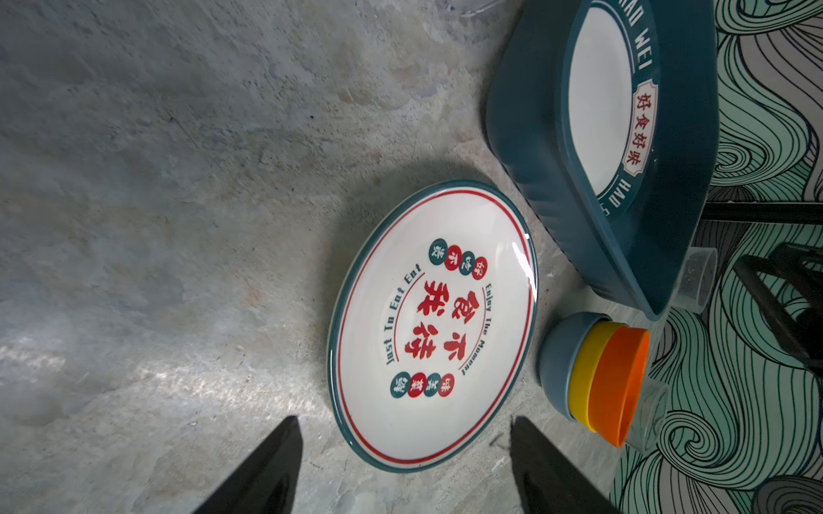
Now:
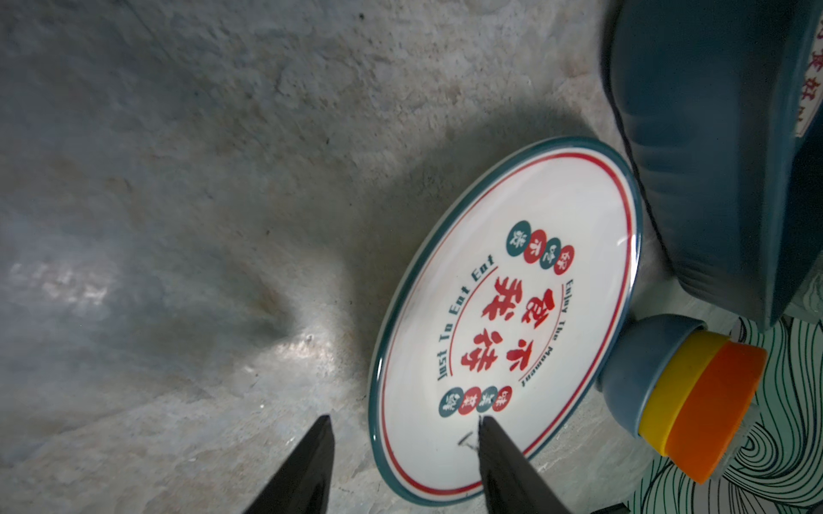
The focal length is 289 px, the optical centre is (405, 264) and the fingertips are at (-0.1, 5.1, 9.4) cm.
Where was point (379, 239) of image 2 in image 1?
[332, 253]
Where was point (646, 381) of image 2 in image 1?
[566, 365]
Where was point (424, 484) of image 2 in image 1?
[384, 453]
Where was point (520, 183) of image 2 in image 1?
[429, 210]
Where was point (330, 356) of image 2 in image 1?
[299, 342]
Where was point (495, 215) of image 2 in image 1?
[414, 233]
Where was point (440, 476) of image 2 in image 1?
[397, 448]
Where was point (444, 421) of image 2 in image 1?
[396, 401]
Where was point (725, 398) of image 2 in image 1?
[622, 368]
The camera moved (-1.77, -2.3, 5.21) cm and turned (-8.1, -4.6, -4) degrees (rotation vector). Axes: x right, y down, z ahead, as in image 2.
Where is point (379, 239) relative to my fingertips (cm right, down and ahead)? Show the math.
In image 1: (332, 253)
Lens distortion: small
With the camera's turn undone = (332, 253) rotated by (8.1, 4.6, 4) degrees = (358, 208)
Shift in y = 208 - 239 = -31 px
Pixels from centre = 208 - 264 = -56 px
Depth = (focal length × move down - pixels from centre × move ahead) / shift = (289 × (-2.3) - (-56) × 5.21) / (-31) = (-664.7 - (-291.76)) / (-31) = -372.94 / (-31) = 12.0 cm
Right of the camera = (x - centre x) × depth / focal length = (379 - 405) × 12.0 / 289 = -1.1 cm
Down from the camera = (y - centre y) × depth / focal length = (239 - 264) × 12.0 / 289 = -1.0 cm
Offset = (right, down, depth) - fingertips = (-1.1, -1.0, 12.0) - (-0.1, 5.1, 9.4) = (-1.0, -6.1, 2.6) cm
Would the fingertips close on that exact spot? no
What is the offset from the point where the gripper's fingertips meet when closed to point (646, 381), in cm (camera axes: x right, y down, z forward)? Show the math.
In image 1: (566, 365)
Lens distortion: small
With the camera's turn undone = (566, 365) rotated by (8.1, 4.6, 4) degrees = (584, 336)
Shift in x = 584 - 646 = -62 px
Pixels from centre = 584 - 405 = 179 px
Depth = (focal length × move right - pixels from centre × move ahead) / shift = (289 × (-1.77) - 179 × 5.21) / (-62) = (-511.53 - 932.59) / (-62) = -1444.12 / (-62) = 23.3 cm
Right of the camera ≈ 19.5 cm
Down from the camera ≈ 8.8 cm
Offset = (right, down, depth) - fingertips = (19.5, 8.8, 23.3) - (-0.1, 5.1, 9.4) = (19.6, 3.7, 13.9) cm
Would the fingertips close on that exact spot? no
